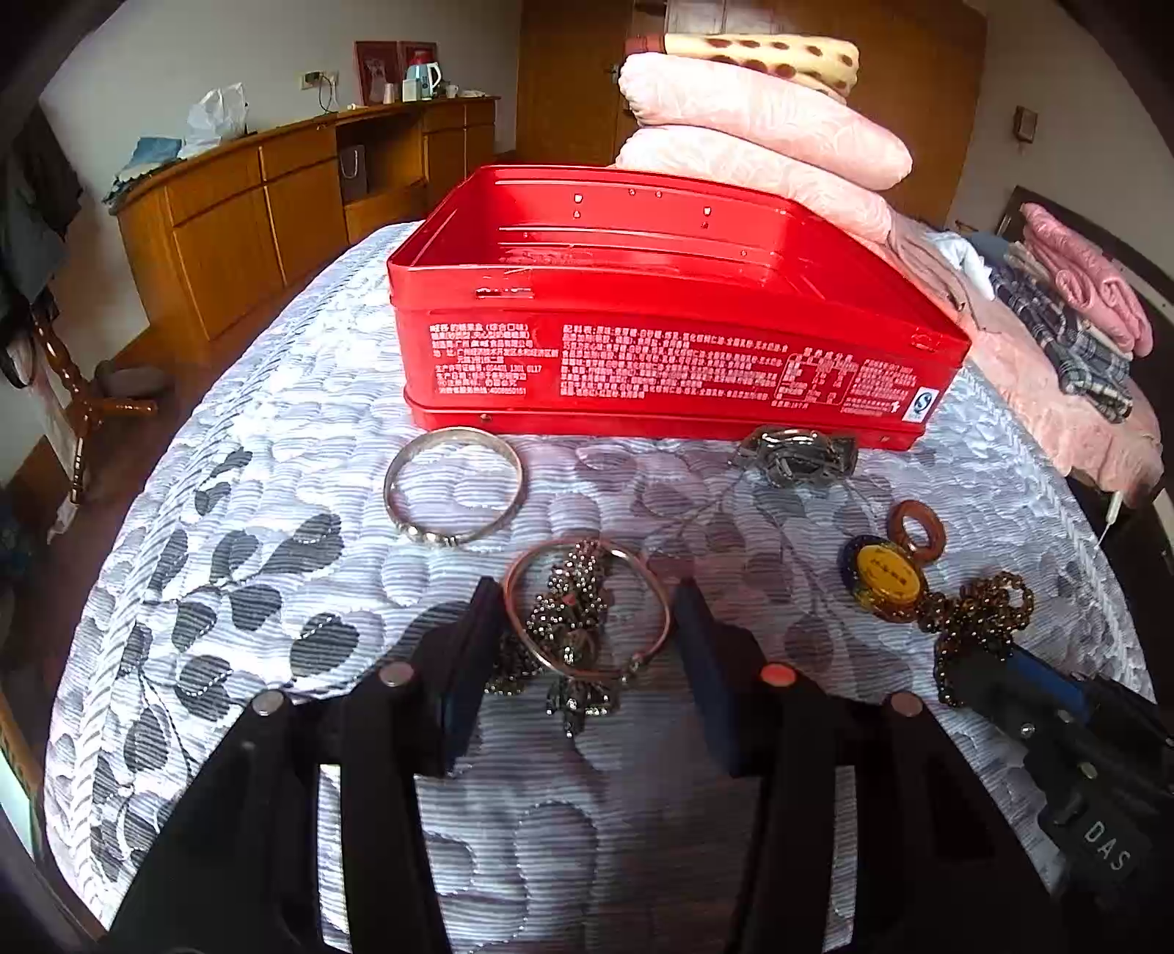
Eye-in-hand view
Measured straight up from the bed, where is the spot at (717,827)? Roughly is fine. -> Its height is 0 in.
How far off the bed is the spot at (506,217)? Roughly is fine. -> It's 1 in up.
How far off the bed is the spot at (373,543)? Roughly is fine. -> Its height is 0 in.
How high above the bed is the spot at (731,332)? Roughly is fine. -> It's 2 in up.
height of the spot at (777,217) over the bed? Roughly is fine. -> Its height is 2 in.
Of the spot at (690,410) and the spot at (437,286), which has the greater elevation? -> It's the spot at (437,286).
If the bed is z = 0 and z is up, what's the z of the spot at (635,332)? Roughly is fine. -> It's 2 in up.
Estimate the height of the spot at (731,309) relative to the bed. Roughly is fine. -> Its height is 2 in.
